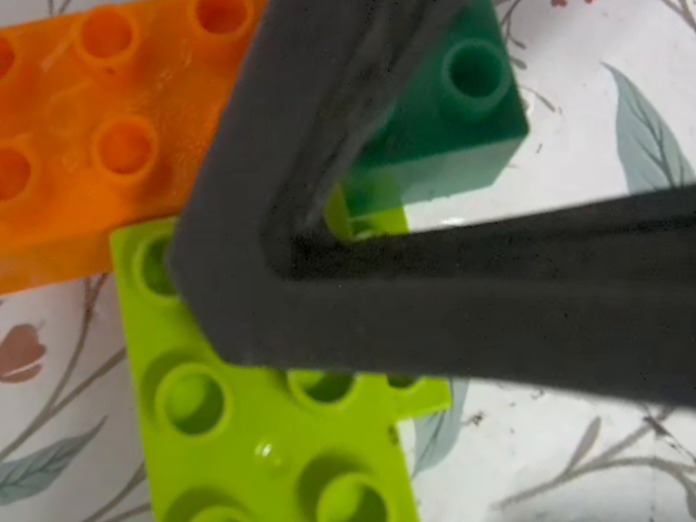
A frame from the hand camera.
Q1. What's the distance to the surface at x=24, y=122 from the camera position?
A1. 86 mm

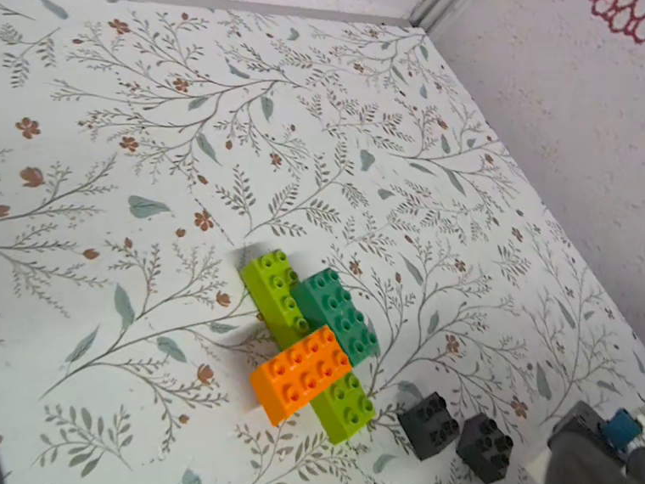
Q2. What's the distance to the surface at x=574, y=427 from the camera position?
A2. 492 mm

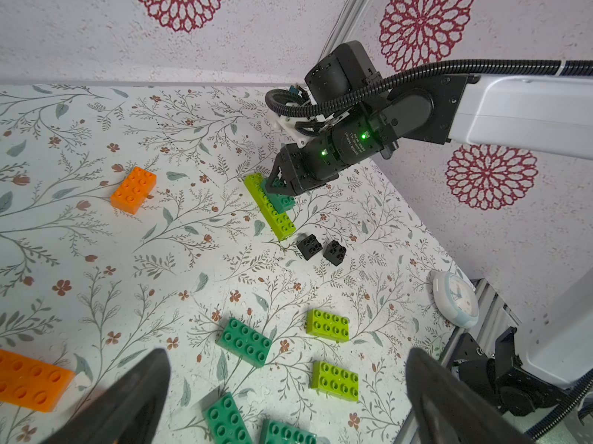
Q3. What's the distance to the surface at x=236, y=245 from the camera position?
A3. 398 mm

